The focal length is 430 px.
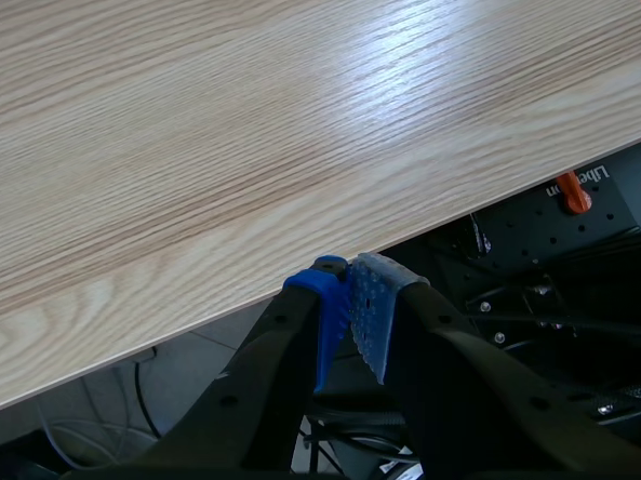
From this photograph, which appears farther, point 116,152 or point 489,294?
point 489,294

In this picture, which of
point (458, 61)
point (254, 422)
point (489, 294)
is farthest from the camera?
point (489, 294)

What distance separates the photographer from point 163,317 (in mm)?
180

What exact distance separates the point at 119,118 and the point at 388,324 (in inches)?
6.46

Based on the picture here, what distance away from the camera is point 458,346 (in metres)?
0.08

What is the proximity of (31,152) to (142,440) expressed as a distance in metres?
0.72

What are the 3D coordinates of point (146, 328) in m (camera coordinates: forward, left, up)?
(0.180, 0.075, -0.038)

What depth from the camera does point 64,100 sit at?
0.20 metres

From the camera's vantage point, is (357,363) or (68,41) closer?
(68,41)

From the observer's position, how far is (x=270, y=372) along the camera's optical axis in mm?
74

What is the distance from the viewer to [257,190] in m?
0.19

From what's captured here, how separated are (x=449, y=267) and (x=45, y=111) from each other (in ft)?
1.07

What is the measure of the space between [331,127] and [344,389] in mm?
268

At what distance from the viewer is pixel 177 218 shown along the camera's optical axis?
0.19 metres

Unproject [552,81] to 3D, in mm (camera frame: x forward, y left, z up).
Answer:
(197, -107, 73)

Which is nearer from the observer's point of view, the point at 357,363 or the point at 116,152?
the point at 116,152

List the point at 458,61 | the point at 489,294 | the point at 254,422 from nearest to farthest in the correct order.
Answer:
1. the point at 254,422
2. the point at 458,61
3. the point at 489,294

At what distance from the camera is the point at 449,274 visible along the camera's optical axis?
1.286 feet

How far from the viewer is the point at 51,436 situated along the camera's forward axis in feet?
2.44

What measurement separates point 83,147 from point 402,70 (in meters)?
0.15

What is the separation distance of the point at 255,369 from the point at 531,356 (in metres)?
0.37

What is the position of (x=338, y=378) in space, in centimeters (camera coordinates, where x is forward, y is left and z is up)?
(38.6, -1.7, -12.8)

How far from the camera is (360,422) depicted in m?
0.36
